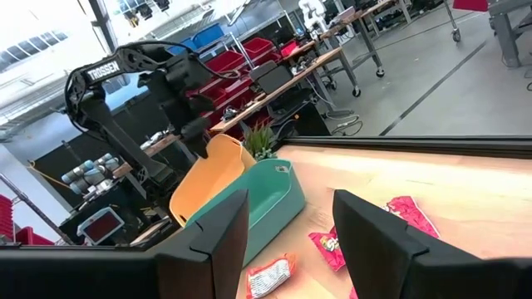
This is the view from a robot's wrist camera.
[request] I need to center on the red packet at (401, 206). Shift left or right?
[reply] right
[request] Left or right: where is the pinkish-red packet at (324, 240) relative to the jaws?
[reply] right
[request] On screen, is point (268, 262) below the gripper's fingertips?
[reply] yes
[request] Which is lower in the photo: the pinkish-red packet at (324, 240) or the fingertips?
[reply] the pinkish-red packet at (324, 240)
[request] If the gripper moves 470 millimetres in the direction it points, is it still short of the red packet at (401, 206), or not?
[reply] no
